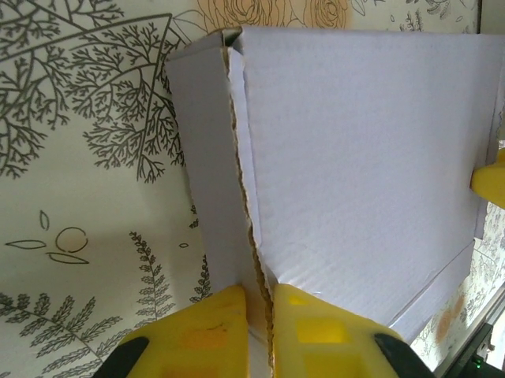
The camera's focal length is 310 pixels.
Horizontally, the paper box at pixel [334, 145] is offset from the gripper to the right.
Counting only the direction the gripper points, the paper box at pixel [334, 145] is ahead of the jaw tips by 1.2 inches.
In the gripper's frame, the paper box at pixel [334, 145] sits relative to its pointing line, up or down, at 1.6 inches up.
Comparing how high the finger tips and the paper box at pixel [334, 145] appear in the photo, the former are lower.
